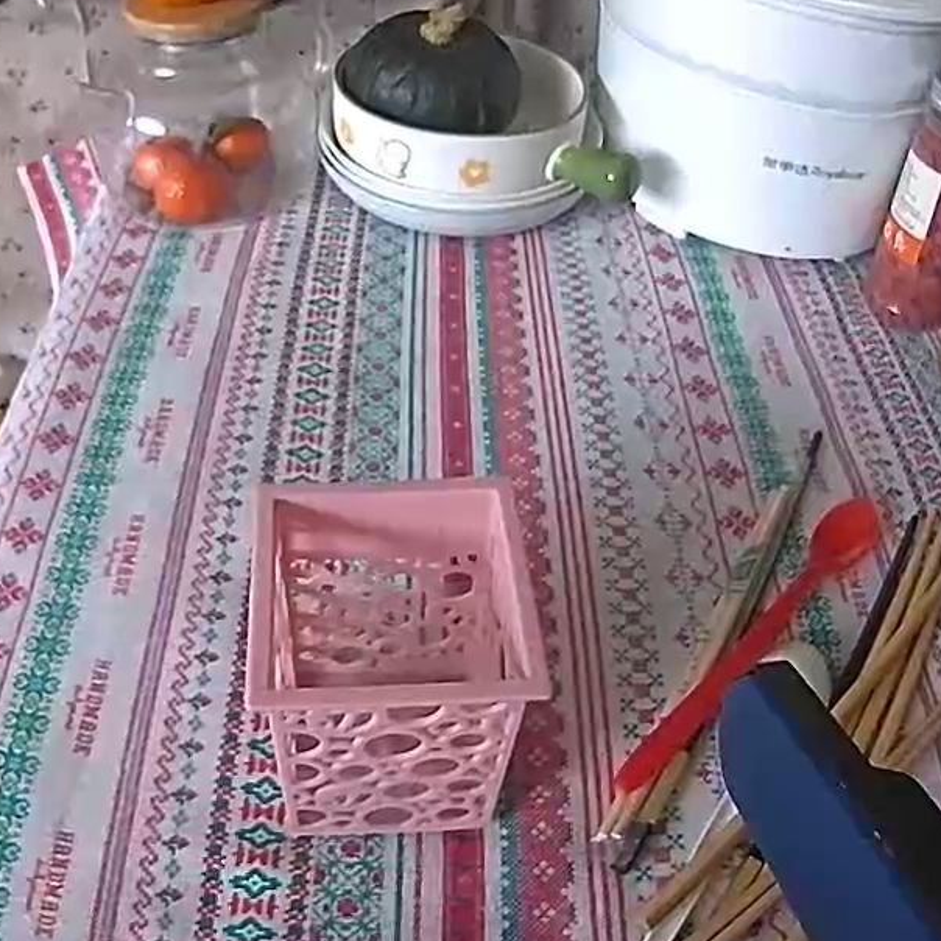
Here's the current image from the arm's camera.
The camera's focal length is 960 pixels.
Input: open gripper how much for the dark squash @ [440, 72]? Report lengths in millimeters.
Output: ~106 millimetres
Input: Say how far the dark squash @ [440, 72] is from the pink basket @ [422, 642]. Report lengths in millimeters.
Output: ~328 millimetres
